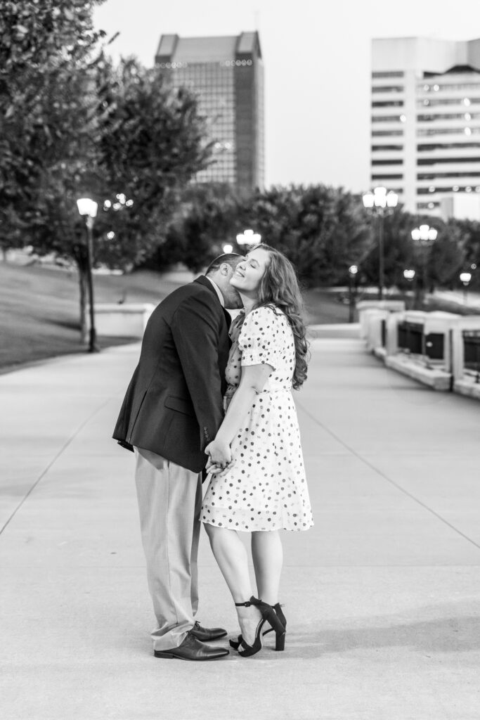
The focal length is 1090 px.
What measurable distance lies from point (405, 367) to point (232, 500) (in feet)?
63.4

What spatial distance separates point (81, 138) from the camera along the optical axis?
1129 inches

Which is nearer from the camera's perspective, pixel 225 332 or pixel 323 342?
pixel 225 332

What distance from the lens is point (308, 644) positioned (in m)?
4.91

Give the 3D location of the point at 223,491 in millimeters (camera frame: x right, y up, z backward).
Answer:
(-70, -564, -4695)

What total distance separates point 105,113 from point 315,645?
29.8m

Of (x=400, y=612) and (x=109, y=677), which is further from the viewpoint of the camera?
(x=400, y=612)

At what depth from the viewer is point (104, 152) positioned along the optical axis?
128 ft

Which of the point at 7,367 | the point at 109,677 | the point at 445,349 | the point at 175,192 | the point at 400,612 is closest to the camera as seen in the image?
the point at 109,677

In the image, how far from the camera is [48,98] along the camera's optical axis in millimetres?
24078

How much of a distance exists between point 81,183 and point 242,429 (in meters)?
34.9

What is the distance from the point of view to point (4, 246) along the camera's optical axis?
40188mm

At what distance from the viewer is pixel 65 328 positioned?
5009cm

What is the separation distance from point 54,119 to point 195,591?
74.0ft

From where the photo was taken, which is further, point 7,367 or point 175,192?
point 175,192

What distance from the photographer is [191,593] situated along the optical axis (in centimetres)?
505

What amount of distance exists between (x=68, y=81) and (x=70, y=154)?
3.78 meters

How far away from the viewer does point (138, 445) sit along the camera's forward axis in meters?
4.62

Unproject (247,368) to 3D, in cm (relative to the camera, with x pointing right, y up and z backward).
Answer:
(3, -3, -464)

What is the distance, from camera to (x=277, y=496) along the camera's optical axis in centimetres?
477

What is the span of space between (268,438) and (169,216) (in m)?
39.6

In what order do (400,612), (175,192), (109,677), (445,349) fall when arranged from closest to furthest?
(109,677) → (400,612) → (445,349) → (175,192)

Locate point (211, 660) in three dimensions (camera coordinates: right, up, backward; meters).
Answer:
(-0.12, -1.29, -4.68)
